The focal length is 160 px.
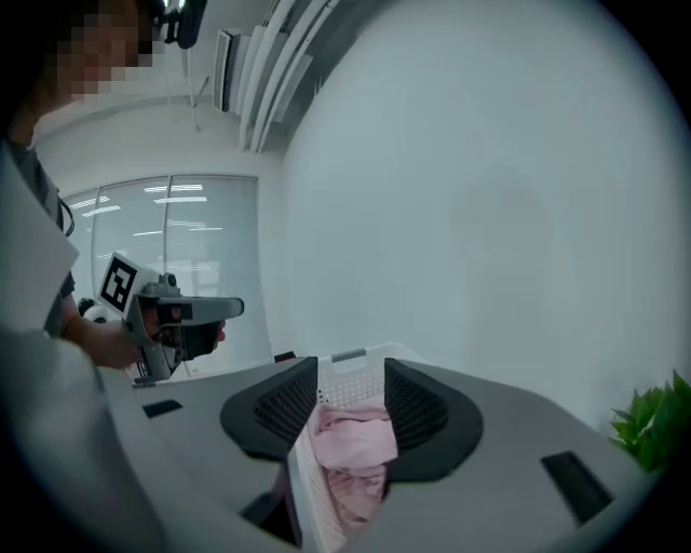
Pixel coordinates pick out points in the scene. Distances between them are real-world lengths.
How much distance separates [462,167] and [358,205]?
0.398 m

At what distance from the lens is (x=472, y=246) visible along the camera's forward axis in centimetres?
31.0

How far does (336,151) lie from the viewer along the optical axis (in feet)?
2.370

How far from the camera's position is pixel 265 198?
1704mm

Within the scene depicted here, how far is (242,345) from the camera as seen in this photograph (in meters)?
1.659

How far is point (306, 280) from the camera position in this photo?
1.178m

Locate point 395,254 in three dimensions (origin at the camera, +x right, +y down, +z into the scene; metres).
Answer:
(0.151, -0.070, 0.498)

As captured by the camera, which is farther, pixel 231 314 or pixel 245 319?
pixel 245 319

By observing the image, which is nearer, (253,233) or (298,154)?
(298,154)

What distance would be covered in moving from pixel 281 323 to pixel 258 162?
2.005m

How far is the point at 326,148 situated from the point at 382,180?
22.28 inches

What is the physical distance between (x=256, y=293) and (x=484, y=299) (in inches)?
78.51

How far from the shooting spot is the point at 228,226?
1.537 meters

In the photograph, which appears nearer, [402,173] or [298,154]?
[402,173]

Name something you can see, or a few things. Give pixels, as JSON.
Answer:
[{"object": "basket wall", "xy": [307, 491]}, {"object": "pink laundry", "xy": [351, 443]}]

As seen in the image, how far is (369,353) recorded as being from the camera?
1.186 ft

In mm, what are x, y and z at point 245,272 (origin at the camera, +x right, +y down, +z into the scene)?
(-1155, -46, 1678)

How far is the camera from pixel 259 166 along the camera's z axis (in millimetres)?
1627
